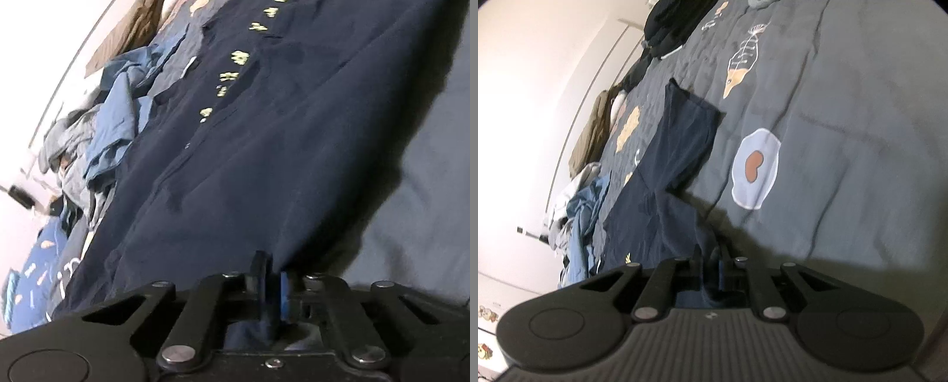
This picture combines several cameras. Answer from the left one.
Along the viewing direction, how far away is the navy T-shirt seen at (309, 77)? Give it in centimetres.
Roughly 22.0 cm.
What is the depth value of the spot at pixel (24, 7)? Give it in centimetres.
Roughly 129.3 cm.
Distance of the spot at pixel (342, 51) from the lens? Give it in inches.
Roughly 8.0 in.
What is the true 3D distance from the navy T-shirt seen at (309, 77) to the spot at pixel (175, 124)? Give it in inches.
Roughly 7.1 in.
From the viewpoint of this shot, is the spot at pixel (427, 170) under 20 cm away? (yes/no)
Yes.
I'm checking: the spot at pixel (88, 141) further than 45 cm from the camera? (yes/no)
Yes.
